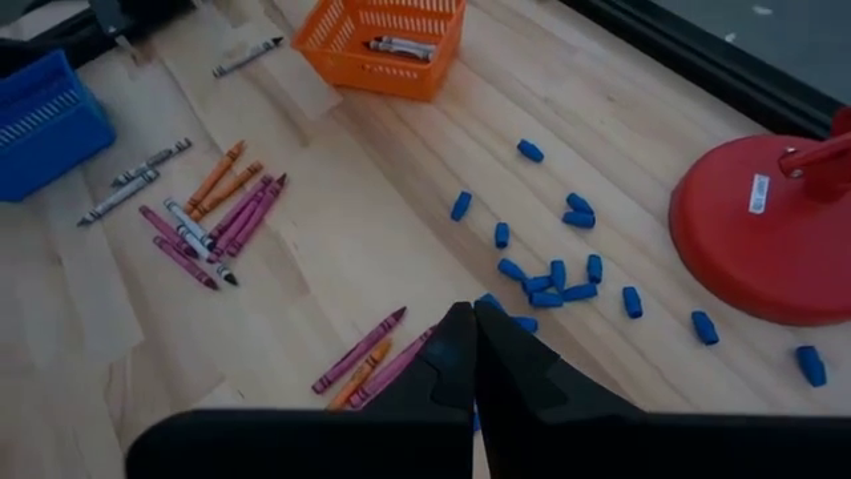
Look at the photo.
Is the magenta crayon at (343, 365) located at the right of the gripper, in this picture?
no
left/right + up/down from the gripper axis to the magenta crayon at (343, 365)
0.075 m to the left / 0.147 m down
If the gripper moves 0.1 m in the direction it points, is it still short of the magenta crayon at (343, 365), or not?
yes
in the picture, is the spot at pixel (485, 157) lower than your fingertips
no
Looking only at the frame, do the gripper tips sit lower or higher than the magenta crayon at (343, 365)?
higher
